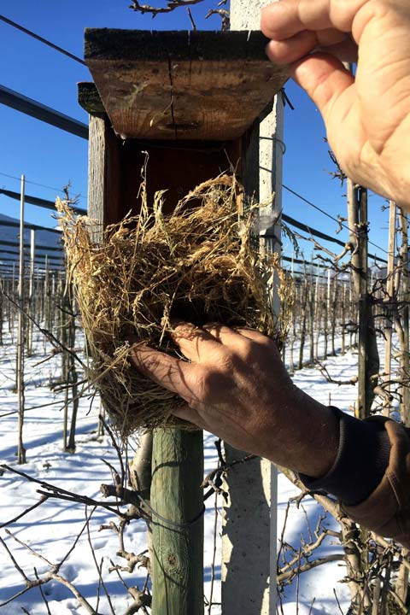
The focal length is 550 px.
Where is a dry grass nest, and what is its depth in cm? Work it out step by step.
Location: (165, 288)
Edge pixels: (88, 375), (239, 190)
Apparent size = √((239 − 88)² + (375 − 190)²) = 239 px
Physical size ≈ 24.8 cm
Depth = focal length × physical size ÷ apparent size = 550 × 24.8 ÷ 239 = 57.1 cm
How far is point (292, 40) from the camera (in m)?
0.479
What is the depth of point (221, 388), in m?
0.493
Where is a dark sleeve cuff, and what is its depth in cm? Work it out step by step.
Location: (355, 459)
Edge pixels: (337, 497), (377, 417)
Apparent size = √((377 − 337)² + (497 − 417)²) = 89 px
Physical size ≈ 8.5 cm
Depth = focal length × physical size ÷ apparent size = 550 × 8.5 ÷ 89 = 52.5 cm
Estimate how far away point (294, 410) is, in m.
0.504
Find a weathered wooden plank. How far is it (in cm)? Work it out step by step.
Location: (182, 82)
Edge pixels: (91, 73), (279, 89)
Apparent size = √((279 − 91)² + (89 − 73)²) = 189 px
Physical size ≈ 19.2 cm
Depth = focal length × physical size ÷ apparent size = 550 × 19.2 ÷ 189 = 55.9 cm
